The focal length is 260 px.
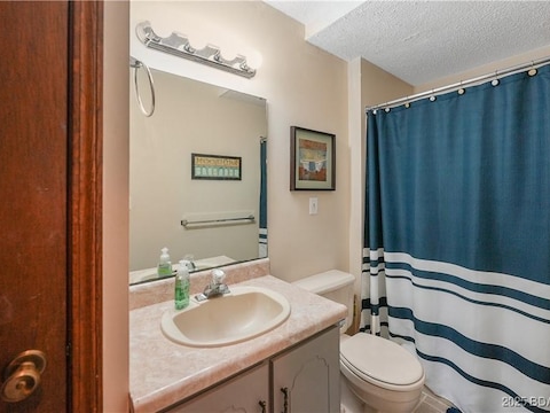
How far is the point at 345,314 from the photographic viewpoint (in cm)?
99

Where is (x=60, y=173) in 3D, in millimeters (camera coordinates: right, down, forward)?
(-360, -55, 431)

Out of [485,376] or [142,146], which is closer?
[142,146]

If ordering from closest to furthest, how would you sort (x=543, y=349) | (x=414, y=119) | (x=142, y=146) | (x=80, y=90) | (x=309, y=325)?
(x=80, y=90) < (x=309, y=325) < (x=142, y=146) < (x=543, y=349) < (x=414, y=119)

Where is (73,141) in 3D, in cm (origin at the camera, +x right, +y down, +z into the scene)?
(-34, -11, 44)

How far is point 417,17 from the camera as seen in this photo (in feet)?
4.51

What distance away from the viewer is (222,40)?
4.13 feet

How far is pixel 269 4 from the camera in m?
1.43

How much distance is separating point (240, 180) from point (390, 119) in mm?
1172

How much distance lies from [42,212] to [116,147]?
6.2 inches

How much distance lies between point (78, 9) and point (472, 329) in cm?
206

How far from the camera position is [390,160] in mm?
1813

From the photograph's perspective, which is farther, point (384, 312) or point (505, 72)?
point (384, 312)

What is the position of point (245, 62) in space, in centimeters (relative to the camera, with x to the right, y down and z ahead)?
(-15, -73, 132)

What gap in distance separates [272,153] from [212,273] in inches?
28.1

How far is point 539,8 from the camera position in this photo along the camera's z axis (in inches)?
51.4

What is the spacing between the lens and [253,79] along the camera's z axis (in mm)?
1368

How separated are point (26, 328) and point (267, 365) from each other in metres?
0.61

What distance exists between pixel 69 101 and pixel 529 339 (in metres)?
2.02

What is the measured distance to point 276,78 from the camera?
1461 millimetres

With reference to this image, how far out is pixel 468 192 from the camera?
1.51 metres

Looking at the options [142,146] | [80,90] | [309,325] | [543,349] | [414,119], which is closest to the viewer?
[80,90]

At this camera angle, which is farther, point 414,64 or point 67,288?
point 414,64
